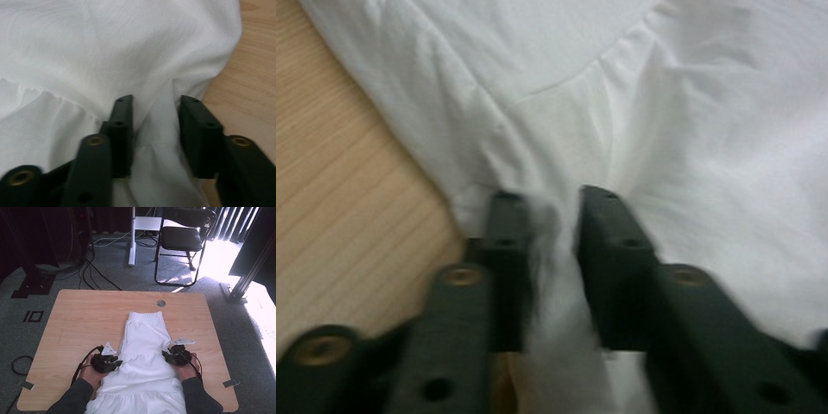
How far away does the point at (744, 128) sit from the point where this was shot?
(A) 0.706 m (B) 0.152 m (C) 1.522 m (D) 0.327 m
Answer: (B) 0.152 m
The skirt at (669, 129) — depth?
(A) 0.142 m (B) 0.075 m
Answer: (A) 0.142 m
Any idea how far the point at (656, 139) is from the skirt at (669, 129) (metres)?
Answer: 0.006 m
Work out how far the point at (307, 18) is from the camera's viewpoint.
(A) 0.137 m (B) 0.039 m (C) 0.059 m (D) 0.090 m
Answer: (A) 0.137 m
